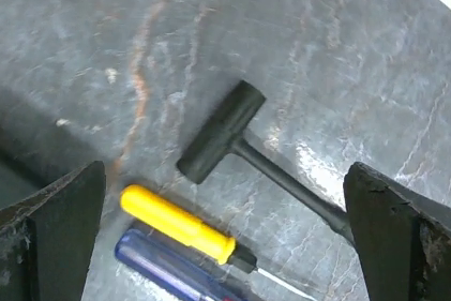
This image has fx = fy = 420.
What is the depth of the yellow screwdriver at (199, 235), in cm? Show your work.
Physical size ≈ 15.1 cm
Endpoints: (122, 193), (316, 299)
Apparent size = sqrt((316 - 122)^2 + (299 - 193)^2) = 221 px
Depth = focal length * physical size / apparent size = 420 * 15.1 / 221 = 28.7 cm
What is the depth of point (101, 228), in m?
0.291
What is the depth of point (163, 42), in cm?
28.8
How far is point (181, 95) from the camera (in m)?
0.288
